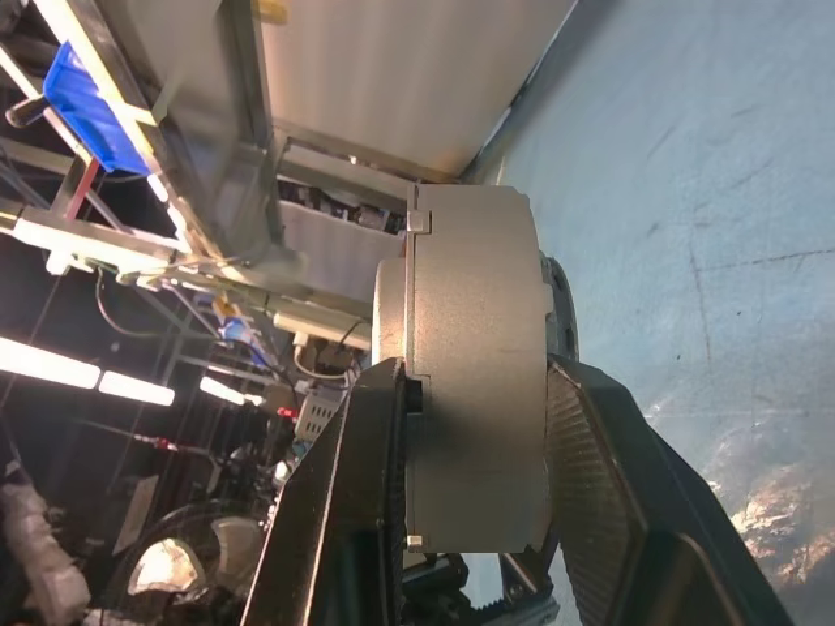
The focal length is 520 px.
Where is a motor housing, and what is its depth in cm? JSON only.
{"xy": [474, 352], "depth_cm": 9.2}
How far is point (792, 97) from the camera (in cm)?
20.8
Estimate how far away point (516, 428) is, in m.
0.09
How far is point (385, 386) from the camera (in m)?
0.08
